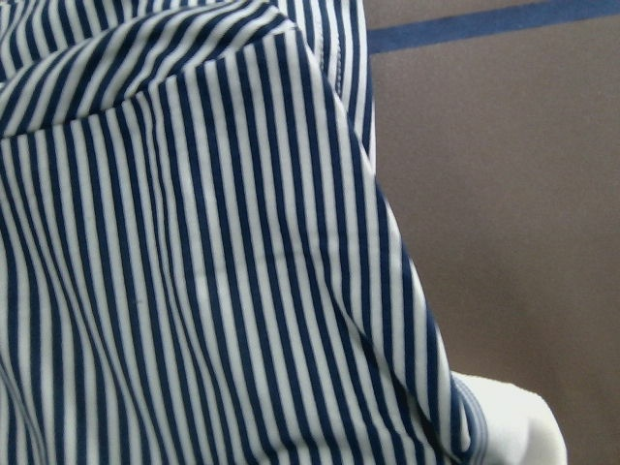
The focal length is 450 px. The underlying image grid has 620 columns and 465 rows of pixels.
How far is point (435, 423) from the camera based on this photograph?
132 millimetres

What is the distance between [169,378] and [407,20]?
6.16 inches

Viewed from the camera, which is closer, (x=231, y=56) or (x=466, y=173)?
(x=231, y=56)

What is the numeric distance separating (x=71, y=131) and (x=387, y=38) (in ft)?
0.393

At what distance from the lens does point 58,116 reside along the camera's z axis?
15.1 cm

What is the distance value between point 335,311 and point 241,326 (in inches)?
1.18

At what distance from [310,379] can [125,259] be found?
0.236 feet

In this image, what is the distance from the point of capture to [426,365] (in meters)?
0.134

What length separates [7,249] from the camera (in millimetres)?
155

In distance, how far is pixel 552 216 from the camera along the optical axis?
163mm

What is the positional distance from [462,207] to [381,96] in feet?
0.170

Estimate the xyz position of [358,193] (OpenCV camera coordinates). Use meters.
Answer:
(0.015, -0.012, 0.143)

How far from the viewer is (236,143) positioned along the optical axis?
0.480ft

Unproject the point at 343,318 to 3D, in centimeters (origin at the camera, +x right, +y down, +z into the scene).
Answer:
(1.0, 2.8, 14.2)

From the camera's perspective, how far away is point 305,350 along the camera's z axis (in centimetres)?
14.0

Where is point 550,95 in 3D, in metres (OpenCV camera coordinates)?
(0.090, -0.051, 0.168)

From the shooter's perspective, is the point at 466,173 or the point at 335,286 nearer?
the point at 335,286

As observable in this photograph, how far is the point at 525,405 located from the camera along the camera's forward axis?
0.141m

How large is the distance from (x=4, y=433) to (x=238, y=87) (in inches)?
5.55

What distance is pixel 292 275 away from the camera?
144 mm
